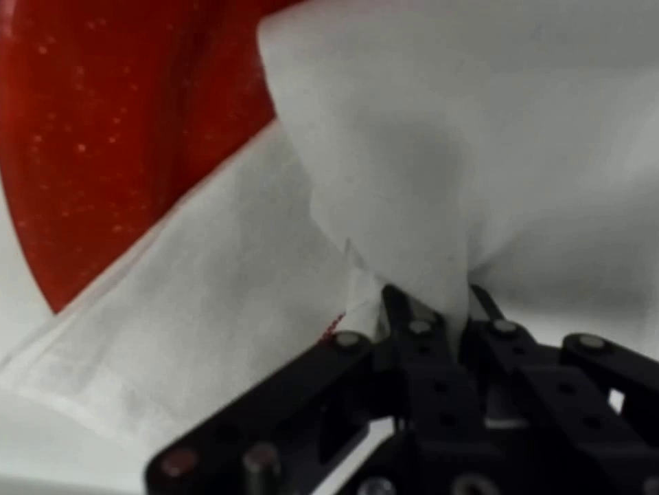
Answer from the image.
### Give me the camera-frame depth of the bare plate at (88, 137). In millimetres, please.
It's roughly 134 millimetres from the lens.

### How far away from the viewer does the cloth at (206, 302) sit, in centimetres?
Around 17.6 centimetres.

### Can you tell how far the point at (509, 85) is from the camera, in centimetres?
Roughly 15.2 centimetres.

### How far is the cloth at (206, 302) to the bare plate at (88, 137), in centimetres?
Roughly 6.7 centimetres.

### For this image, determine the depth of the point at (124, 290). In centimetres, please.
16.9 centimetres or so.

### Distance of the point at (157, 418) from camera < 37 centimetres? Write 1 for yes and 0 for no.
1

